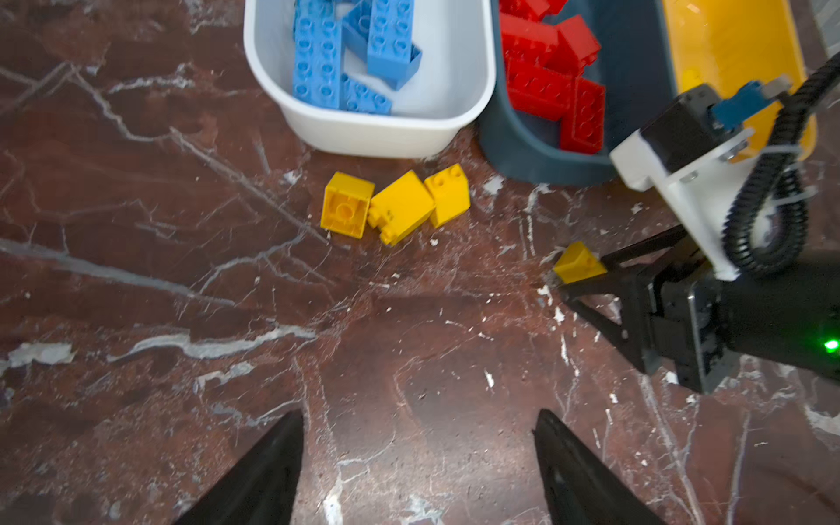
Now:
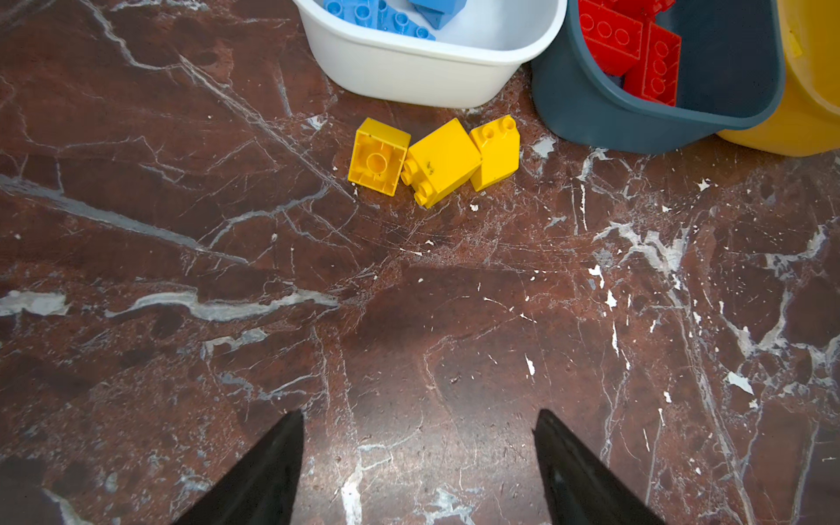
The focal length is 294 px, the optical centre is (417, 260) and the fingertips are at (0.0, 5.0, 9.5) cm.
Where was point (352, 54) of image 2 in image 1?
[318, 127]
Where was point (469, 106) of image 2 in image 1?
[425, 156]
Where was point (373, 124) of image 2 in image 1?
[341, 178]
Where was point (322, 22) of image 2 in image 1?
[290, 107]
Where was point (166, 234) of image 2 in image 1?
[161, 284]
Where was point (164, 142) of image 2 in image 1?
[157, 203]
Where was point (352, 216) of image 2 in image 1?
[326, 257]
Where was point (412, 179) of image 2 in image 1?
[377, 223]
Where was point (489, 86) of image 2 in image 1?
[438, 142]
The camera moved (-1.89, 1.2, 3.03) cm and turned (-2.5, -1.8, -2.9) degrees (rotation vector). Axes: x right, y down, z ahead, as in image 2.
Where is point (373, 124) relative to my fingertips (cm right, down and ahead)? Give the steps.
Match in image 1: (341, 178)
Lens distortion: small, but non-square pixels can throw off triangulation
Estimated depth ≈ 18.8 cm
Right of the camera ≈ -2.8 cm
Down from the camera ≈ -8.1 cm
From the fingertips = (right, down, depth) − fingertips = (-2.8, -8.1, 18.8) − (0.0, 5.0, 9.5) = (-2.8, -13.1, 9.3) cm
Between the fingers? no
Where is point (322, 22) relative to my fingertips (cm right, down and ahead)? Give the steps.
Match in image 1: (290, 107)
Lens distortion: small
Corrected for the turn = (290, 107) rotated by (2.5, 1.8, 2.9) degrees = (306, 86)
Parallax in y = 86 − 22 = 64 px
Pixels from centre = 86 − 260 = -174 px
Depth = (focal length × move down − pixels from centre × move ahead) ÷ parallax = (294 × 1.2 − (-174) × 3.03) ÷ 64 = (352.8 − (-527.22)) ÷ 64 = 880.02 ÷ 64 = 13.8 cm
Right of the camera ≈ -4.5 cm
Down from the camera ≈ -10.5 cm
From the fingertips = (right, down, depth) − fingertips = (-4.5, -10.5, 13.8) − (0.0, 5.0, 9.5) = (-4.5, -15.5, 4.3) cm
Between the fingers? no
